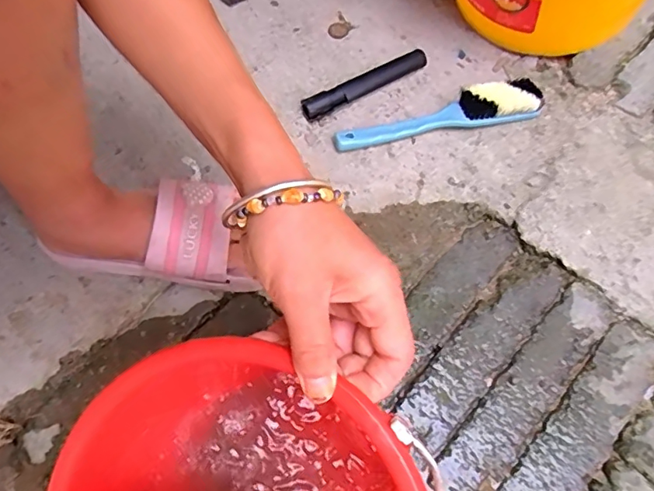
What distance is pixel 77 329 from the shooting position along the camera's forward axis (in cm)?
48.4

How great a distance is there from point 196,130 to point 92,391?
0.296 metres

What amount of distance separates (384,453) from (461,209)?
13.17 inches

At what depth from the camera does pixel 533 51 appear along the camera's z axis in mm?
614

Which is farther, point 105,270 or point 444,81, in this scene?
point 444,81

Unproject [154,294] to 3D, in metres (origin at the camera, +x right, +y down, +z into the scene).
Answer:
(-0.166, 0.047, 0.496)

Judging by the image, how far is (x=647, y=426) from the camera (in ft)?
1.465

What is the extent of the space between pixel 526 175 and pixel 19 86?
0.461 m

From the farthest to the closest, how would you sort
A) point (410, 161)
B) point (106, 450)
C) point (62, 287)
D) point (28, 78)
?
point (410, 161) > point (62, 287) > point (106, 450) > point (28, 78)

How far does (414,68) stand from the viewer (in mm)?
608

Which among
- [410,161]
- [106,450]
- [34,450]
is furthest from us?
[410,161]

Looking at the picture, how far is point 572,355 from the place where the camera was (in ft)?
1.540

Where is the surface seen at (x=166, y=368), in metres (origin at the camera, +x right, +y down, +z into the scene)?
(-0.088, 0.067, 0.283)

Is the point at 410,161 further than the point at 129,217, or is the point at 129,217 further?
the point at 410,161

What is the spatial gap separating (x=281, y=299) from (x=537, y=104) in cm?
44.2

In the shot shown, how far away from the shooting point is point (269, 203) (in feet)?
0.809

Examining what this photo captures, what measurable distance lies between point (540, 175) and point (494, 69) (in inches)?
6.24

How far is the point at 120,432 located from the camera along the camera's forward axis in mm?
309

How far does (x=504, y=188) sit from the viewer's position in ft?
1.774

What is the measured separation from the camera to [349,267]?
0.246 meters

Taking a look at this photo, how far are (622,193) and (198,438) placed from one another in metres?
0.471

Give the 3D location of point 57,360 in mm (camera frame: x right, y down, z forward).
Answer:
(-247, 105, 475)

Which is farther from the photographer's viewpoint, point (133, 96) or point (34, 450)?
point (133, 96)
